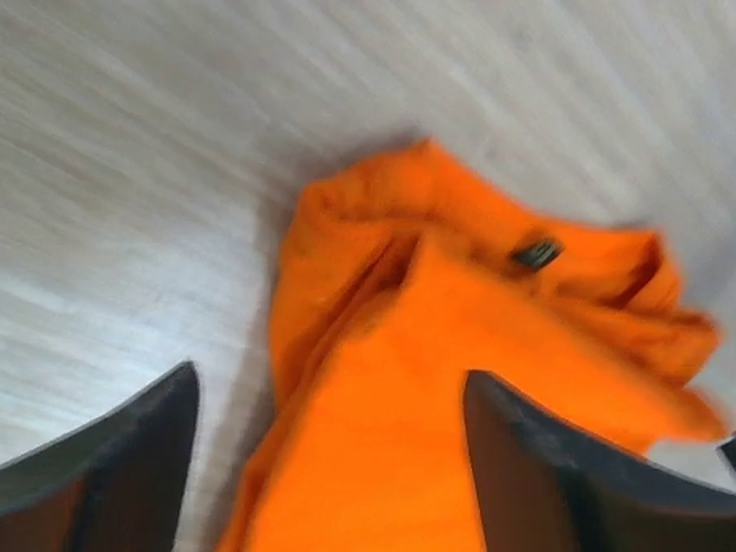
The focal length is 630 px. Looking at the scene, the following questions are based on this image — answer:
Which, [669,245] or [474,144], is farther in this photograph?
[669,245]

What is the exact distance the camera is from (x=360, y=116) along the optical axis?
0.697ft

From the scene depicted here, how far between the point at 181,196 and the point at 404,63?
0.284 ft

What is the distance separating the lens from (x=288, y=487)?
0.704 feet

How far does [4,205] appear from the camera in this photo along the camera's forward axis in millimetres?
167

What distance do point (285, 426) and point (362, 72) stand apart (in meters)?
0.12

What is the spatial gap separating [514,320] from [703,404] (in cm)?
13.6

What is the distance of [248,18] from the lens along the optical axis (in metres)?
0.18

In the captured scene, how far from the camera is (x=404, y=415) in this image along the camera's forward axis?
22.6cm

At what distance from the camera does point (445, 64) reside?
223 millimetres

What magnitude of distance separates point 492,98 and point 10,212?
0.17m

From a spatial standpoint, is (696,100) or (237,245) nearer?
(237,245)

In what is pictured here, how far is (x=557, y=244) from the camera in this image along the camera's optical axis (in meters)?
0.27

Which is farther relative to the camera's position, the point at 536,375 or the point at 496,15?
the point at 536,375

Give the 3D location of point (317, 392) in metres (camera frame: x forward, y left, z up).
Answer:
(0.205, 0.017, -0.038)

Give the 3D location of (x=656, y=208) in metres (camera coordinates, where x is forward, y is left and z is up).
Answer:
(0.308, -0.139, 0.032)

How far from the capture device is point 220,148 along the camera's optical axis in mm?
192

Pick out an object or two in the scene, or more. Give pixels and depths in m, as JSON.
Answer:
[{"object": "small dark label", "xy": [533, 253], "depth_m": 0.259}]
